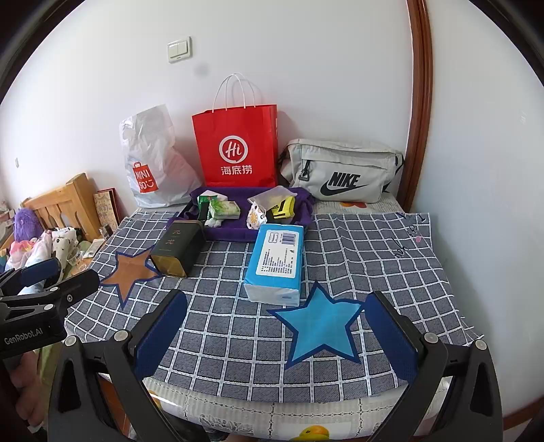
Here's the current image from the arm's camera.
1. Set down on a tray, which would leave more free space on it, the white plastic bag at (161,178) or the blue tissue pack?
the blue tissue pack
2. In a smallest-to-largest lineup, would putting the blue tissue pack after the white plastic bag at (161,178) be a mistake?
yes
